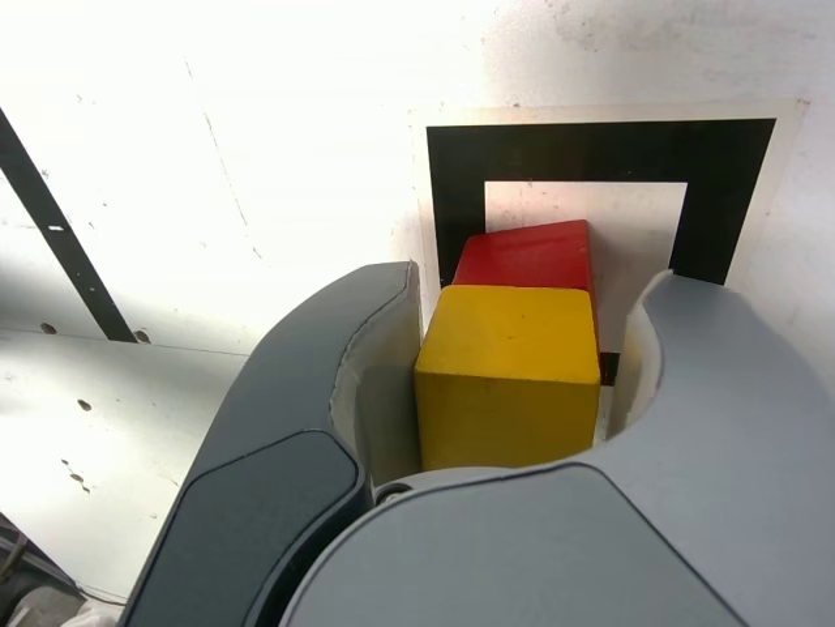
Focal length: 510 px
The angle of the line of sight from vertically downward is 41 degrees.
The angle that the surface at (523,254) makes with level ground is 88 degrees.
